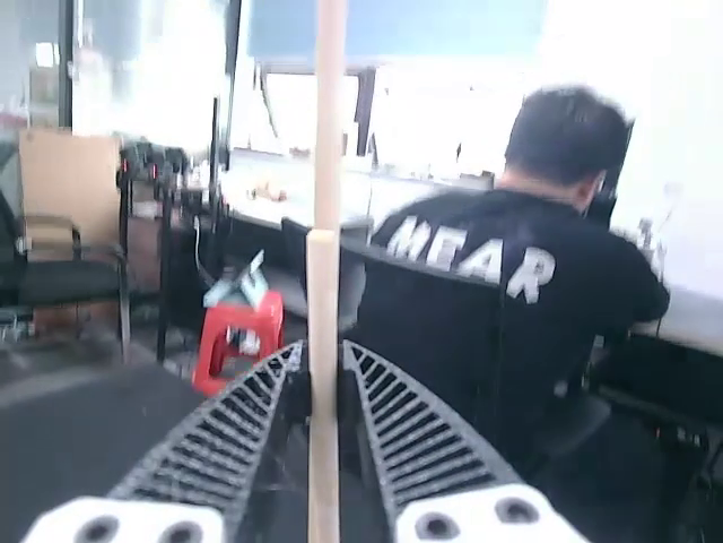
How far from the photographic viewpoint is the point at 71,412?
58.3cm

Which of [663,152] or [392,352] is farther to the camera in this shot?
[663,152]

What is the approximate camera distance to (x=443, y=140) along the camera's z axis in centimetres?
234.6

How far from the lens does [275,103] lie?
8.818ft

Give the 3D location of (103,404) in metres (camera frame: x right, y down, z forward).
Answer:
(-0.295, 0.164, 0.604)

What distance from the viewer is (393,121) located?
2439 mm

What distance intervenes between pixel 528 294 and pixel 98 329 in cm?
195.7

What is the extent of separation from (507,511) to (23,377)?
2.080 meters

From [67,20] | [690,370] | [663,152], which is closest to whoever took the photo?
[690,370]

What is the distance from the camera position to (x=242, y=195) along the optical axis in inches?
92.85

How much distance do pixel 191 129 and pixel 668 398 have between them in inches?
96.43

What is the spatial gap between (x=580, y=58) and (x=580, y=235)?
1.435m

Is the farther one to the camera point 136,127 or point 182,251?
point 136,127

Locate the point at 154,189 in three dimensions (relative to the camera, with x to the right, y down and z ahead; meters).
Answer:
(-0.812, -0.301, 2.080)

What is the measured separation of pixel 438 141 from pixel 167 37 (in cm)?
150.8

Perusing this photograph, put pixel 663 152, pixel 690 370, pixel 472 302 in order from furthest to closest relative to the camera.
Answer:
pixel 663 152 > pixel 690 370 > pixel 472 302

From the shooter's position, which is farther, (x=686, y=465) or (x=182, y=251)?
(x=182, y=251)

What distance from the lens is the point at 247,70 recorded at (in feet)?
8.845

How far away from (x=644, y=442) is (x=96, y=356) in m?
1.919

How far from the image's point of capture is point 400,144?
244.7cm

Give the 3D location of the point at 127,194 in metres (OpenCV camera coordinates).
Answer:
(-0.901, -0.276, 2.034)

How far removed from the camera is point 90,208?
200.8 centimetres

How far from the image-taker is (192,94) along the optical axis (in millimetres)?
2699
